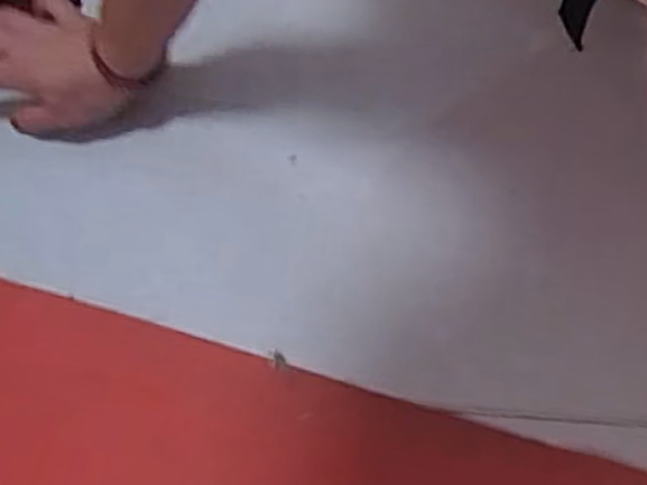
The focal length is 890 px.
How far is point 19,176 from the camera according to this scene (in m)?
0.618

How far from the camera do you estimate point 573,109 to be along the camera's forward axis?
1.956ft

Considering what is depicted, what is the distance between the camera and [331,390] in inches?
20.25

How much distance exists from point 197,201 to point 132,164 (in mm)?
55

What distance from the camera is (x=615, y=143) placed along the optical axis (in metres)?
0.578

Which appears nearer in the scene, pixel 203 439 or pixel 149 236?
pixel 203 439

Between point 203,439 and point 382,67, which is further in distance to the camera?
point 382,67

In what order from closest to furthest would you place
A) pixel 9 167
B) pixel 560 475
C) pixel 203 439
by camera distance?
1. pixel 560 475
2. pixel 203 439
3. pixel 9 167

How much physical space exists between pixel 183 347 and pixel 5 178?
192 millimetres

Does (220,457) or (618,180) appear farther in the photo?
(618,180)

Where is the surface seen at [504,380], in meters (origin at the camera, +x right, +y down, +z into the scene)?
(0.104, 0.079, 0.513)

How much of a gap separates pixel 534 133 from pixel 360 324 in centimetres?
18.1

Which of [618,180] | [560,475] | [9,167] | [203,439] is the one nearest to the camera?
[560,475]

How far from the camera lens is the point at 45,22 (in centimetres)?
60.1

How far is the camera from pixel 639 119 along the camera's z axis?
0.575m

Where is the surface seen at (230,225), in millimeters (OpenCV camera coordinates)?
(-59, -11, 580)

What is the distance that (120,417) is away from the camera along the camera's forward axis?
0.527 m

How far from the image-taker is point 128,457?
516 millimetres

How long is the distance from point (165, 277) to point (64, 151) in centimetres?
12.9

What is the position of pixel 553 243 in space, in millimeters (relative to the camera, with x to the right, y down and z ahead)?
(148, 1, 566)

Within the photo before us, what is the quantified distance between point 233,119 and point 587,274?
257 millimetres

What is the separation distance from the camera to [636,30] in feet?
1.932

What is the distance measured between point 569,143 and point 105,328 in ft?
1.047
